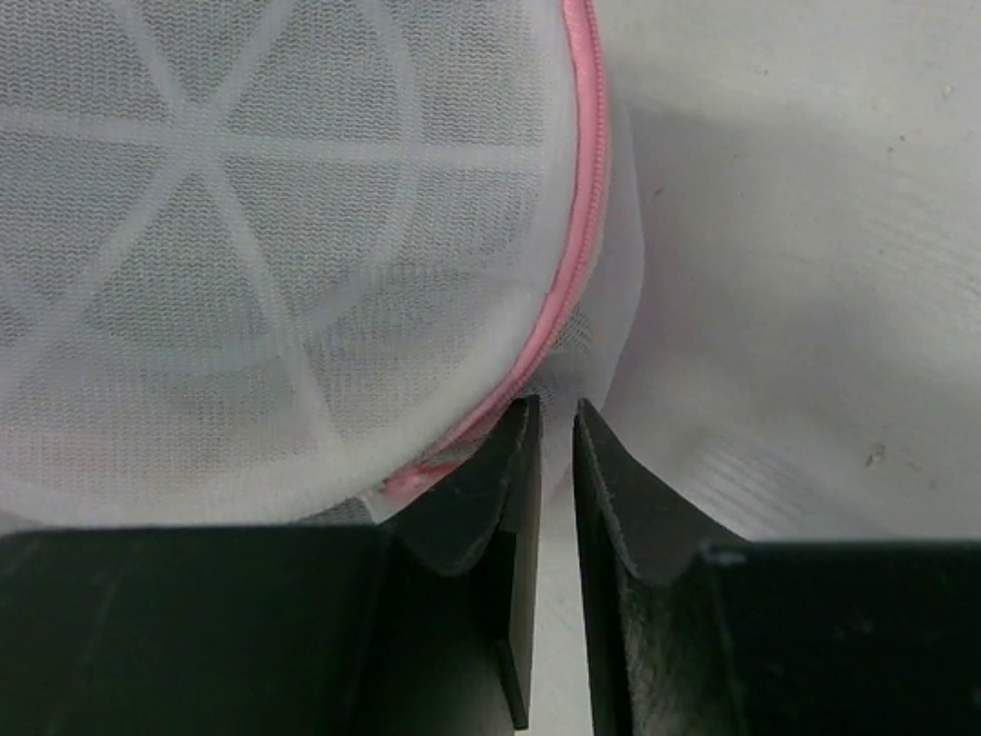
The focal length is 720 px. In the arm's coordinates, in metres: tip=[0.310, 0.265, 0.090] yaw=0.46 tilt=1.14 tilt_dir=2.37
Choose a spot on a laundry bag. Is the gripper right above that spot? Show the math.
Laundry bag: pixel (300, 213)
Where the gripper would land: (552, 397)
Gap right in the picture ≈ -0.021 m
Gap up in the picture ≈ 0.032 m
Picture right, in the arm's axes = (cos(yaw), sin(yaw)) = (cos(0.46), sin(0.46)) = (0.896, 0.444)
Picture up, in the arm's axes = (-sin(yaw), cos(yaw)) = (-0.444, 0.896)
Move = gap right · picture right + gap up · picture up = -0.021 · (0.896, 0.444) + 0.032 · (-0.444, 0.896) = (-0.033, 0.019) m
New position = tip + move = (0.310, 0.265) + (-0.033, 0.019) = (0.277, 0.284) m
Length of the move = √((-0.033)² + 0.019²) = 0.038 m
Lined up (within 0.02 m)? 0.038 ≥ 0.02, so no
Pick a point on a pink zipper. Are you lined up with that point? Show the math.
Pink zipper: pixel (594, 126)
Where the gripper would land: (552, 397)
Gap right in the picture ≈ 0.021 m
Gap up in the picture ≈ 0.049 m
Picture right, in the arm's axes = (cos(yaw), sin(yaw)) = (cos(0.46), sin(0.46)) = (0.896, 0.444)
Picture up, in the arm's axes = (-sin(yaw), cos(yaw)) = (-0.444, 0.896)
Move = gap right · picture right + gap up · picture up = 0.021 · (0.896, 0.444) + 0.049 · (-0.444, 0.896) = (-0.003, 0.053) m
New position = tip + move = (0.310, 0.265) + (-0.003, 0.053) = (0.307, 0.318) m
Length of the move = √((-0.003)² + 0.053²) = 0.053 m
Lined up (within 0.02 m)? 0.053 ≥ 0.02, so no
